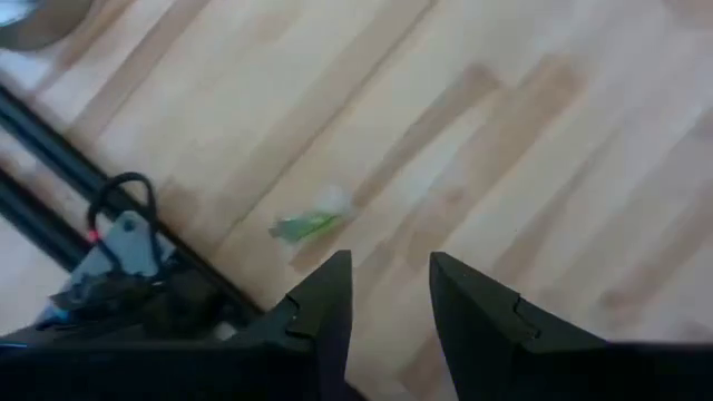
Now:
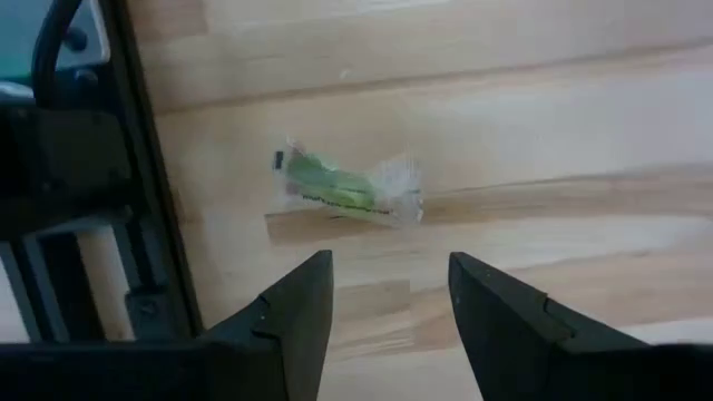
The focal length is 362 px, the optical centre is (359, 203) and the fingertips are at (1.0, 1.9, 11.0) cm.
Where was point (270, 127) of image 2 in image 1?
[262, 219]
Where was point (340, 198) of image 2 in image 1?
[312, 226]
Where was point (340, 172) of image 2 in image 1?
[304, 215]
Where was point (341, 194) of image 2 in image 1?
[312, 224]
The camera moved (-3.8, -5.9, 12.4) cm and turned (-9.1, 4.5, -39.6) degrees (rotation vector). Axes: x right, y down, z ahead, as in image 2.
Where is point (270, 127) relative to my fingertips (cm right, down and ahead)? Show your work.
Match in image 1: (262, 219)
Lens distortion: small
With the camera's turn undone = (262, 219) rotated by (9.1, -4.5, 39.6) degrees = (263, 87)
Shift in y = 87 - 127 = -40 px
Pixels from centre = 87 - 203 = -116 px
Depth = (focal length · move down - pixels from centre · move ahead) / shift = (362 · (-5.9) - (-116) · 12.4) / (-40) = (-2135.8 - (-1438.4)) / (-40) = -697.4 / (-40) = 17.4 cm
Right of the camera = (x - centre x) · depth / focal length = (270 - 359) · 17.4 / 362 = -4.3 cm
Down from the camera = (y - centre y) · depth / focal length = (127 - 203) · 17.4 / 362 = -3.7 cm
From the fingertips = (right, down, depth) - fingertips = (-4.3, -3.7, 17.4) - (1.0, 1.9, 11.0) = (-5.3, -5.6, 6.4) cm
Between the fingers? no
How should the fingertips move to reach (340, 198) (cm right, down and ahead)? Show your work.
Match in image 1: (312, 226)
Lens distortion: small
With the camera's turn undone = (312, 226) rotated by (9.1, -4.5, 39.6) degrees = (300, 127)
Shift in y = 127 - 198 = -71 px
Pixels from centre = 127 - 203 = -76 px
Depth = (focal length · move down - pixels from centre · move ahead) / shift = (362 · (-5.9) - (-76) · 12.4) / (-71) = (-2135.8 - (-942.4)) / (-71) = -1193.4 / (-71) = 16.8 cm
Right of the camera = (x - centre x) · depth / focal length = (340 - 359) · 16.8 / 362 = -0.9 cm
Down from the camera = (y - centre y) · depth / focal length = (198 - 203) · 16.8 / 362 = -0.2 cm
From the fingertips = (right, down, depth) - fingertips = (-0.9, -0.2, 16.8) - (1.0, 1.9, 11.0) = (-1.9, -2.1, 5.8) cm
Between the fingers? no
